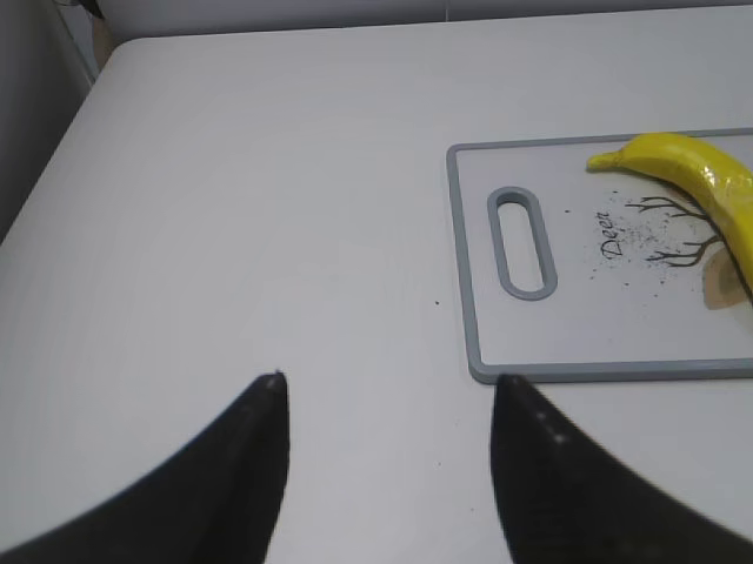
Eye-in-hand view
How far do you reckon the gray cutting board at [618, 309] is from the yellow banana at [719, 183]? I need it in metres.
About 0.125 m.
